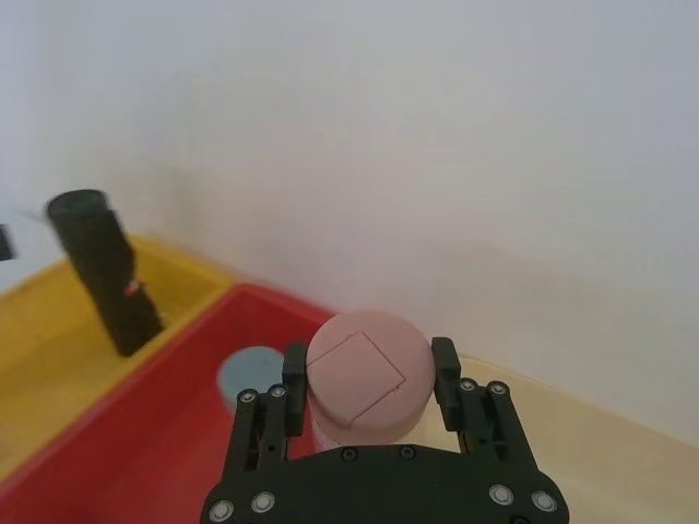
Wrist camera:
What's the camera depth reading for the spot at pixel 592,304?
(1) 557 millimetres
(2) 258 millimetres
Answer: (2)
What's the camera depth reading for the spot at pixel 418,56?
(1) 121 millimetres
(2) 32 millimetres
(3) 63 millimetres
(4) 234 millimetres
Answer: (4)
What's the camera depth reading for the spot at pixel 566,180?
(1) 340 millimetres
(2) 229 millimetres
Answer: (2)
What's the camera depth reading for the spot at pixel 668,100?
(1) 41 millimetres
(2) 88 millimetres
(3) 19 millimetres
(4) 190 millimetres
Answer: (4)
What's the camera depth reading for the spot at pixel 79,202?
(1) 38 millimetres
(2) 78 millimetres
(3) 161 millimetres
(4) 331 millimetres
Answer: (4)
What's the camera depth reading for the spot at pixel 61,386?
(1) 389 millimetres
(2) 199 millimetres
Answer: (1)
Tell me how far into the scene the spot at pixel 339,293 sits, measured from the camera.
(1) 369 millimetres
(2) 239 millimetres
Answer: (1)
